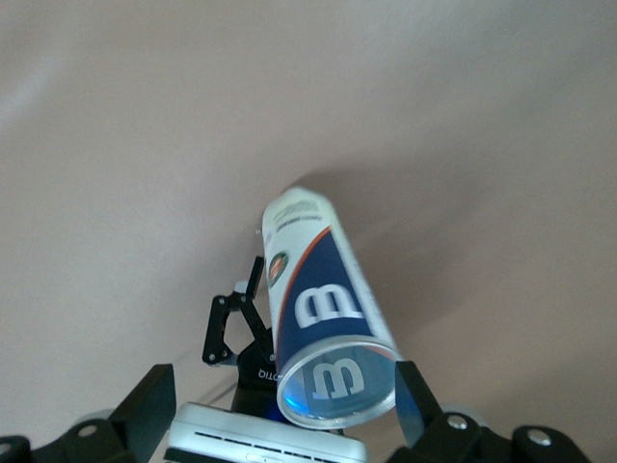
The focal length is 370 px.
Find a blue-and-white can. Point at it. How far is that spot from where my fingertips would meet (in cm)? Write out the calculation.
Where the fingertips would meet: pixel (286, 368), depth ≈ 16.4 cm
Blue-and-white can: pixel (335, 349), depth ≈ 18.1 cm
Ahead = object depth - fingertip depth = 18.1 - 16.4 = 1.7 cm
Right of the fingertips ≈ 2.3 cm
Down from the fingertips ≈ -0.3 cm
Distance = √(ahead² + right² + down²) = √(1.7² + 2.3² + (-0.3)²) = 2.9 cm
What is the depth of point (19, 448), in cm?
9.6
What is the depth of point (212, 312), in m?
0.30
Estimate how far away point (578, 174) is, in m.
0.36
